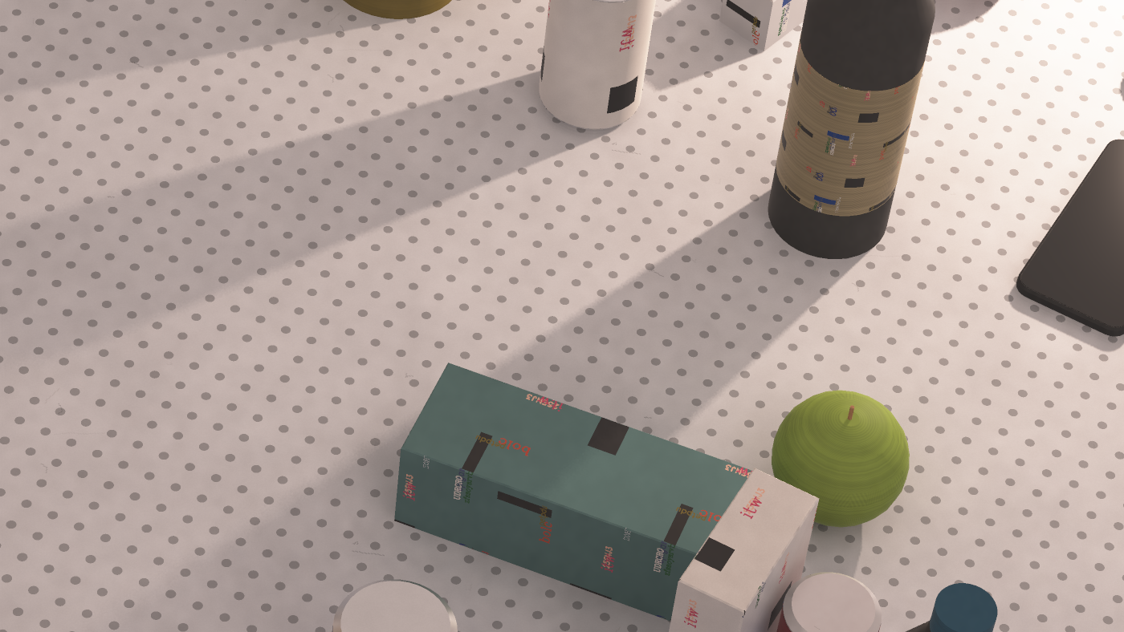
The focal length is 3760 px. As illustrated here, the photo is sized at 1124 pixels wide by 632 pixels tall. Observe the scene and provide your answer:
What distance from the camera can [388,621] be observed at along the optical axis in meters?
1.98

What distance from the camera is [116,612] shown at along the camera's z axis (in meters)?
2.12

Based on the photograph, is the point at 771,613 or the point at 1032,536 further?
the point at 1032,536

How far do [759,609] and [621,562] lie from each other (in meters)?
0.16

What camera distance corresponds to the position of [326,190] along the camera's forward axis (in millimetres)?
2348

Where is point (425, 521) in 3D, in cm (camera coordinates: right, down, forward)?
(-7.9, 11.9, 217.0)

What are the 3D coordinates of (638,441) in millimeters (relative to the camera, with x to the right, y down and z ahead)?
(44, 72, 2149)

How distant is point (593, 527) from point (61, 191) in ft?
1.43

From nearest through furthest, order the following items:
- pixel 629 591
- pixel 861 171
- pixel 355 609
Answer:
1. pixel 355 609
2. pixel 629 591
3. pixel 861 171

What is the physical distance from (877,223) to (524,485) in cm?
34.4

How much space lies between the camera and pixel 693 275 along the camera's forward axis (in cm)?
232.9

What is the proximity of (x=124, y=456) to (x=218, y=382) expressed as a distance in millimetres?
79

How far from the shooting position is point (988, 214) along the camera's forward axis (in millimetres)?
2385

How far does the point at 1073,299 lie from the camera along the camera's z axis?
2333 millimetres

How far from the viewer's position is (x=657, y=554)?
2.11m

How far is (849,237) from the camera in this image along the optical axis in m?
2.33

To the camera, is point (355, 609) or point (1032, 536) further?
point (1032, 536)
